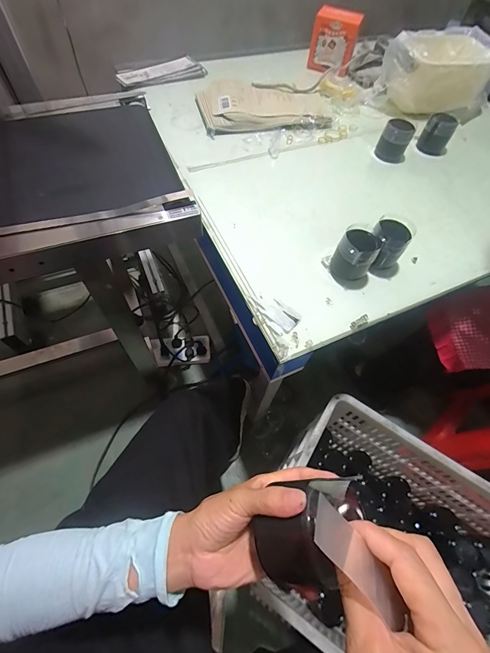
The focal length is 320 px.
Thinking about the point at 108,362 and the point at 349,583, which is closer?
the point at 349,583

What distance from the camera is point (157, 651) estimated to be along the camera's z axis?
1.138ft

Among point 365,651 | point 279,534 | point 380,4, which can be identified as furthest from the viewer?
point 380,4

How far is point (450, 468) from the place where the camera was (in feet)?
2.210

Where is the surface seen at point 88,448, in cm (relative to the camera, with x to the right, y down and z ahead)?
(-46.1, 36.1, 93.1)

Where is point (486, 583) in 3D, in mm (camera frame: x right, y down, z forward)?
(626, 667, 820)

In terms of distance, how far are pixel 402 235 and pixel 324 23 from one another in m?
0.696

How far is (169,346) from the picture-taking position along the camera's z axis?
1.078 metres

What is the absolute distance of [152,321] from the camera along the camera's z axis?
3.741ft

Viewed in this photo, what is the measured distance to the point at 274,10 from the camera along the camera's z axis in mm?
1125

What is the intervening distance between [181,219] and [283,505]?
0.427 meters

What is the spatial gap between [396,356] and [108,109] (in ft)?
3.039

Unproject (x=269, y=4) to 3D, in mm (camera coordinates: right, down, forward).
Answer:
(85, -1129, 1108)

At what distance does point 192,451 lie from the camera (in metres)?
0.532

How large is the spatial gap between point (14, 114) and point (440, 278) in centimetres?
84.1

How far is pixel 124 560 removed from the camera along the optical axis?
25.3 centimetres

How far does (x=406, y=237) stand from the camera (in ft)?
1.739

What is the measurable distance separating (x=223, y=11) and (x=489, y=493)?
1.611 meters

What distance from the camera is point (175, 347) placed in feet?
3.541

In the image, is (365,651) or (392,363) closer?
(365,651)

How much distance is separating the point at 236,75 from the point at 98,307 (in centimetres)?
84.5

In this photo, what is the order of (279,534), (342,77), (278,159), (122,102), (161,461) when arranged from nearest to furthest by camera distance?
1. (279,534)
2. (161,461)
3. (122,102)
4. (278,159)
5. (342,77)

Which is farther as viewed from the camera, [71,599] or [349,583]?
[71,599]
